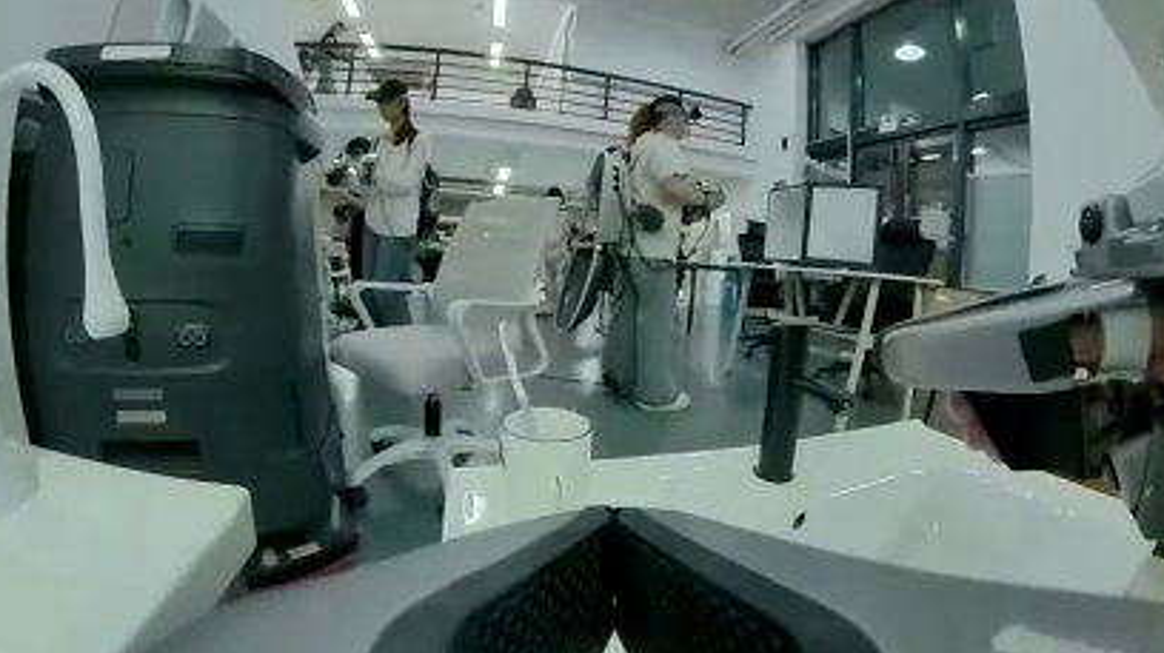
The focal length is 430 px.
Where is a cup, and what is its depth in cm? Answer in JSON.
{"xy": [549, 440], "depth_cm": 31.0}
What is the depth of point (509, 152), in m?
5.615
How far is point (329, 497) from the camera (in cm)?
77.1
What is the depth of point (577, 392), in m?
2.310
